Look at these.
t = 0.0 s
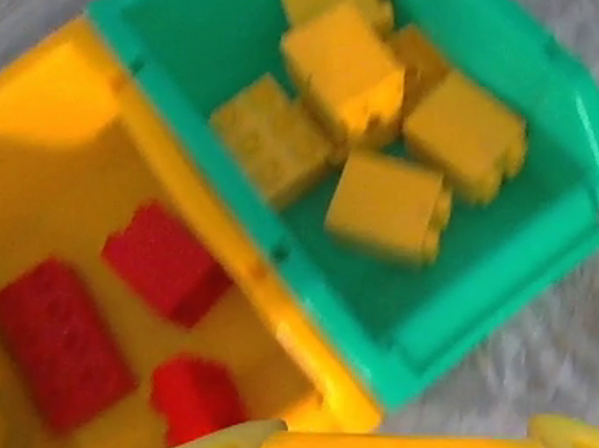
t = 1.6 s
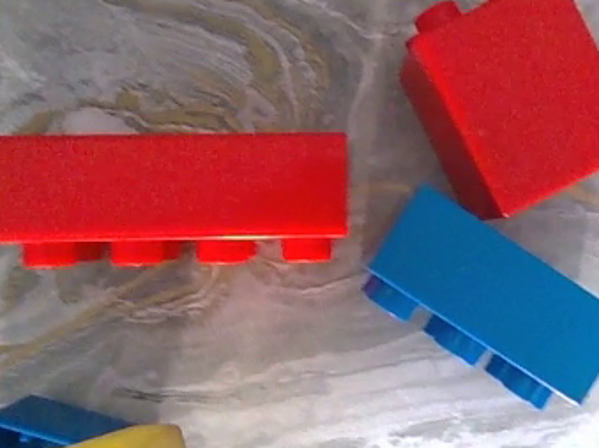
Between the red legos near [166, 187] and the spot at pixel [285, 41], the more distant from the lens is the spot at pixel [285, 41].
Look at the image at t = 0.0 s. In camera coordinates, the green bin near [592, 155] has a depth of 23.1 cm.
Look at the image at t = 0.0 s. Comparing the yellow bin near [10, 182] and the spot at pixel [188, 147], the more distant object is the yellow bin near [10, 182].
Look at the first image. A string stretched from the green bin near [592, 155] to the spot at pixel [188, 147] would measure 13.9 cm.
